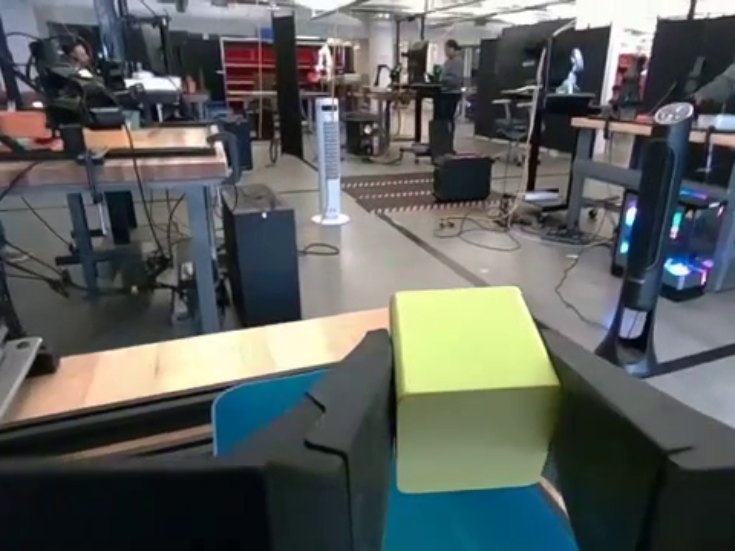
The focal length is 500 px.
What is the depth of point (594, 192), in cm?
366.8
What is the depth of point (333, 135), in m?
3.491
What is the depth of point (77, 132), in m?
1.375
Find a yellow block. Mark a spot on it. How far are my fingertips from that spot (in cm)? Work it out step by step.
Where the fingertips would meet: at (458, 360), depth ≈ 10.9 cm
Yellow block: at (478, 395), depth ≈ 8.8 cm
Ahead = object depth − fingertip depth = 8.8 − 10.9 = -2.1 cm
Right of the fingertips ≈ 0.1 cm
Down from the fingertips ≈ 0.2 cm
Total distance = √(ahead² + right² + down²) = √((-2.1)² + 0.1² + 0.2²) = 2.1 cm
